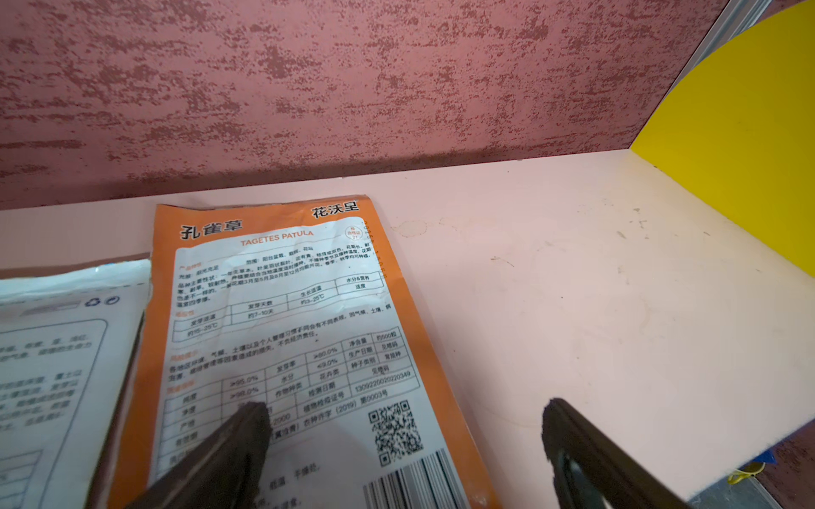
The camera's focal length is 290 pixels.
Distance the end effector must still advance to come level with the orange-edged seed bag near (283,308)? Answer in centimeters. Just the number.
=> 3.9
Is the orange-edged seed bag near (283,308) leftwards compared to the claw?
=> yes
